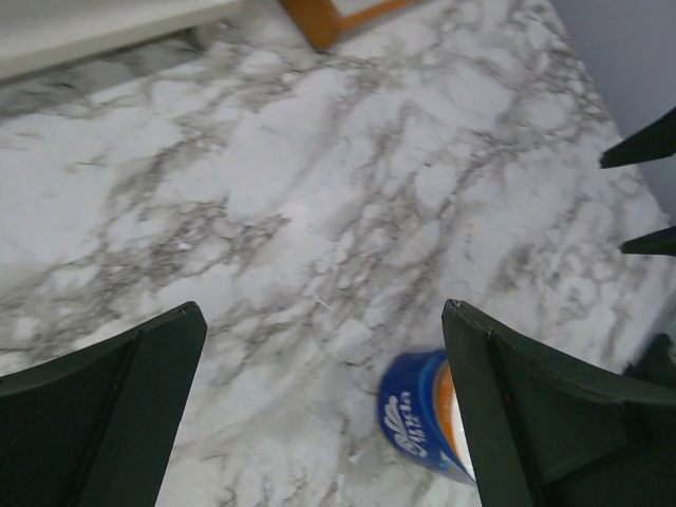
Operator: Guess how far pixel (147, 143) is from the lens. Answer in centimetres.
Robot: 31.9 cm
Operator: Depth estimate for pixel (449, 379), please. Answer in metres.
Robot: 0.288 m
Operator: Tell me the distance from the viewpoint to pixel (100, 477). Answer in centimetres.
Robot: 8.6 cm
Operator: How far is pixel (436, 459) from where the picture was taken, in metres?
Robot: 0.296 m
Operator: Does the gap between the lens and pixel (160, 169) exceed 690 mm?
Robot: no
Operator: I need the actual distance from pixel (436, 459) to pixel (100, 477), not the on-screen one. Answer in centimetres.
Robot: 26.1 cm
